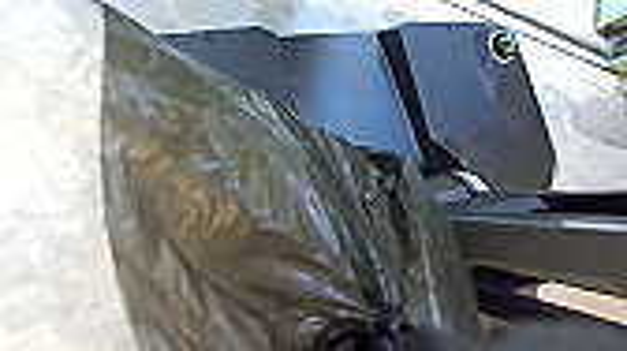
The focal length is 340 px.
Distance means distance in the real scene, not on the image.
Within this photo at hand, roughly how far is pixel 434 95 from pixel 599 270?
1.270ft

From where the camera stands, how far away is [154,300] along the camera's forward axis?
15.2 cm

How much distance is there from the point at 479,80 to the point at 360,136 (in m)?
0.230

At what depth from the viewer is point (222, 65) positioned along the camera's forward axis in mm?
431

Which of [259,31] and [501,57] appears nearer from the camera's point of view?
[259,31]

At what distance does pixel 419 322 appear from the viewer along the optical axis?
0.486 feet

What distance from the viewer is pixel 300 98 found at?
486mm

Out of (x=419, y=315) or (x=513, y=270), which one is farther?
(x=513, y=270)

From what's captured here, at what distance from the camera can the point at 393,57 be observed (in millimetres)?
550

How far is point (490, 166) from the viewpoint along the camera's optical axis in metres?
0.535

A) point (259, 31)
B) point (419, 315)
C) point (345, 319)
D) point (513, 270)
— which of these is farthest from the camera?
point (259, 31)

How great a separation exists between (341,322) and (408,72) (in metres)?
0.483

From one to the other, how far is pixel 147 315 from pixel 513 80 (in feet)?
2.069

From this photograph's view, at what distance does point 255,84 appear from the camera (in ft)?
1.459

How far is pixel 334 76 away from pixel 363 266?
43.6cm

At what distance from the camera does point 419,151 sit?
52.7 cm

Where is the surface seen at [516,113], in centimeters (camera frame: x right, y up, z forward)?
(34.0, 10.3, 56.5)

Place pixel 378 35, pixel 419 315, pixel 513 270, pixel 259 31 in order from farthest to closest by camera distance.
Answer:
pixel 378 35 → pixel 259 31 → pixel 513 270 → pixel 419 315

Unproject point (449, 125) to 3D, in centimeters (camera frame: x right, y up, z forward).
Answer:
(21.1, 7.8, 52.4)

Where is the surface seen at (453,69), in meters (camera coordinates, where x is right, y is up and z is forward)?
(0.224, 0.171, 0.542)

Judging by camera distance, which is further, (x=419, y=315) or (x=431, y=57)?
(x=431, y=57)

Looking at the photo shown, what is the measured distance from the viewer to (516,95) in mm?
571

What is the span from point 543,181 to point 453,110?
20.1 centimetres
